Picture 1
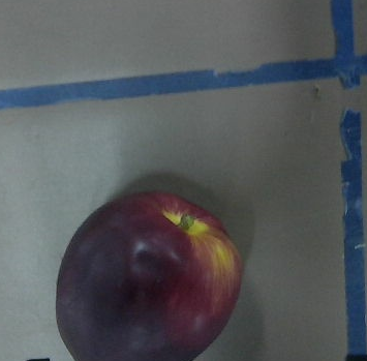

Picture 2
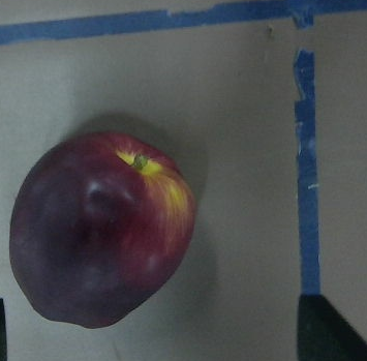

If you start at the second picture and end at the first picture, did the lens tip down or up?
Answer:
up
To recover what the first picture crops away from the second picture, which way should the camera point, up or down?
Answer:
down
